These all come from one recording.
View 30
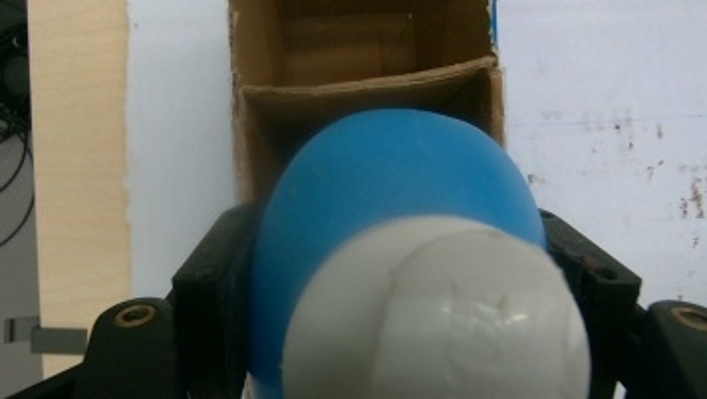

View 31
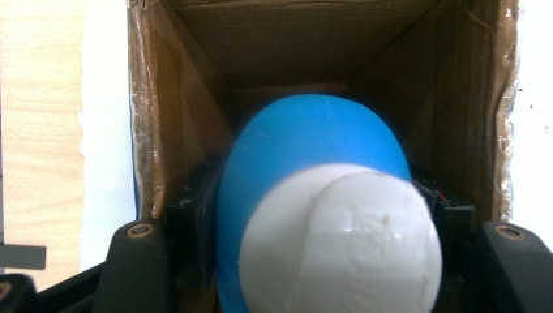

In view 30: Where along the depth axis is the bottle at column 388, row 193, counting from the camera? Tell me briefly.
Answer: Roughly 7.3 centimetres.
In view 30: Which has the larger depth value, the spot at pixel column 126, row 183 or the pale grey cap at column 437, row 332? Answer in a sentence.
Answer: The spot at pixel column 126, row 183 lies farther out.
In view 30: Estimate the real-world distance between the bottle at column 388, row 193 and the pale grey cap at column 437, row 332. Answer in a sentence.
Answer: The distance is about 2.7 centimetres.
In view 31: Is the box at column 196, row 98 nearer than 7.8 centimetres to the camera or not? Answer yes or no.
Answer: No.
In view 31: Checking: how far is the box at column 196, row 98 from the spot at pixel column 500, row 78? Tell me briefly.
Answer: Approximately 9.4 centimetres.
